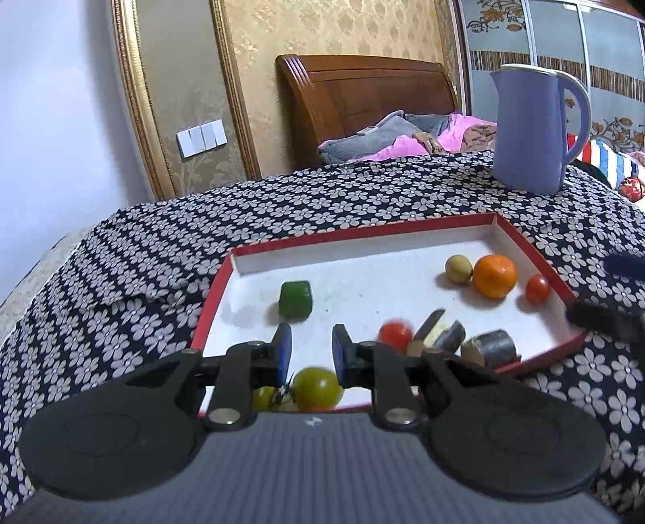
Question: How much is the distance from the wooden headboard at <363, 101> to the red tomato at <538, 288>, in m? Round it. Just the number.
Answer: 1.38

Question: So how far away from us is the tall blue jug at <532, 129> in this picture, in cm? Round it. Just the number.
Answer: 38

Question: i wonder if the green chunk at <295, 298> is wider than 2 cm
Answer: Yes.

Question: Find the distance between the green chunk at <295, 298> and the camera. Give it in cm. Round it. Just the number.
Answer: 26

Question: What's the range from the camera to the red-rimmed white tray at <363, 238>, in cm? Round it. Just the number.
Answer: 32

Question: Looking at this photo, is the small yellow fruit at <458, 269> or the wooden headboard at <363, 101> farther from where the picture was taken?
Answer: wooden headboard

